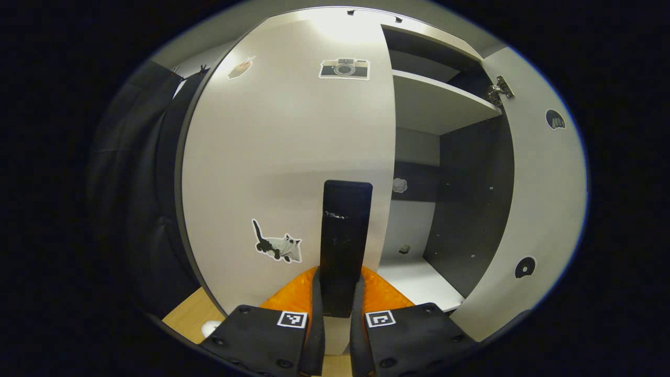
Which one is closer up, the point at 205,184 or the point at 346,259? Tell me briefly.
It looks like the point at 346,259 is nearer.
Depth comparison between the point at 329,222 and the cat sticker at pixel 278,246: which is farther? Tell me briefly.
It would be the cat sticker at pixel 278,246.
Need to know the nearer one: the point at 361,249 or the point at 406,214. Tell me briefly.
The point at 361,249 sits closer.
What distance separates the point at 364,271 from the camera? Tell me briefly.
It's 12.5 cm away.
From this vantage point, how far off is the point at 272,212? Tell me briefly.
Its depth is about 15.1 cm.
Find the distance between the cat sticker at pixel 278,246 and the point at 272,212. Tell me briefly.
Somewhere around 4.0 cm.
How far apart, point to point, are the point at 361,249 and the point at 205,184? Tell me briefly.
That's roughly 18.4 cm.
